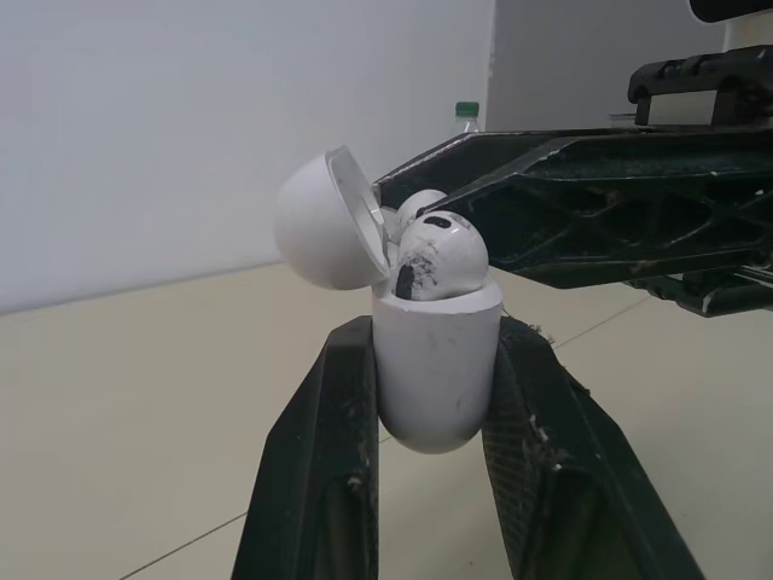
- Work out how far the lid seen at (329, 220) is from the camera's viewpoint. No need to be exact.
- The depth is 66 mm.
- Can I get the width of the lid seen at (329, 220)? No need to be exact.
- I'd say 17 mm.
